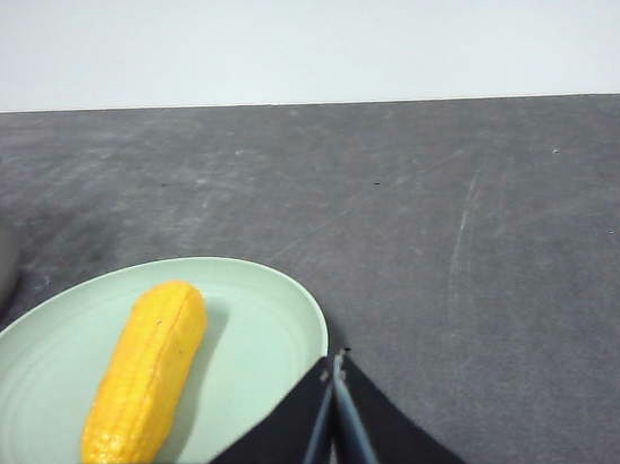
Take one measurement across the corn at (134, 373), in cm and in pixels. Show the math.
Physical size ~ 3.8 cm
Edge pixels: (109, 364), (180, 390)
Size in pixels = sqrt((180 - 109)**2 + (390 - 364)**2) = 76 px
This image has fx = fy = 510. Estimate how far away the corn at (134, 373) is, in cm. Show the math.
Distance = focal length * physical size / size in pixels = 510 * 3.8 / 76 = 25.5 cm
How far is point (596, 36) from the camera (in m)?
0.670
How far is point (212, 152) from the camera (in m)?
0.621
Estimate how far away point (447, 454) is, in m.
0.085
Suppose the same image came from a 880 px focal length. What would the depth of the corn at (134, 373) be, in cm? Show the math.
Distance = focal length * physical size / size in pixels = 880 * 3.8 / 76 = 44.0 cm
